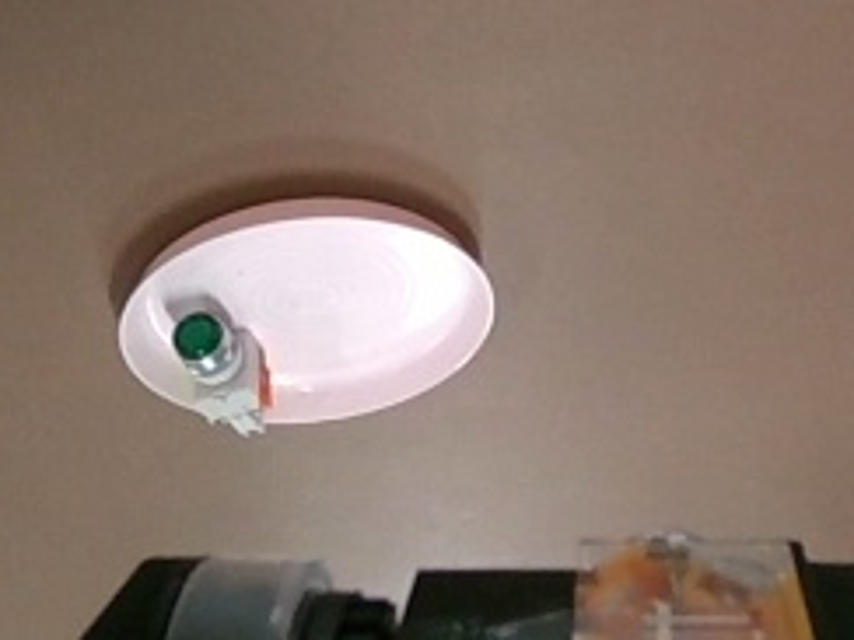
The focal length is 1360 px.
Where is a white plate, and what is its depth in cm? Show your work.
Position in the image: (369, 306)
Edges: (124, 311), (491, 311)
Span in pixels = 491 − 124 = 367 px
Physical span ≈ 17.8 cm
Depth = focal length × physical span / span in pixels = 1360 × 17.8 / 367 = 66.0 cm
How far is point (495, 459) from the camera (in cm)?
85.7
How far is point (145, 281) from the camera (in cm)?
62.4
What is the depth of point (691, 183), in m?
0.67
